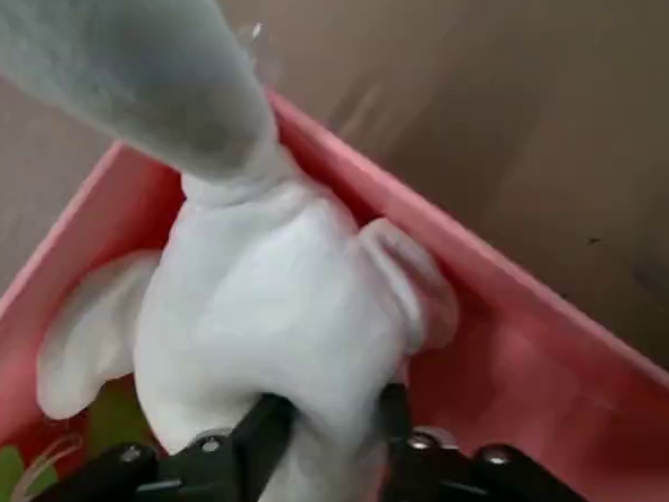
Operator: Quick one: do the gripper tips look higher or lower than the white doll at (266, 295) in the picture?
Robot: Lower
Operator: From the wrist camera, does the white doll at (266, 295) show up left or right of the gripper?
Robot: Left
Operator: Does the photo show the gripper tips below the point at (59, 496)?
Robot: No
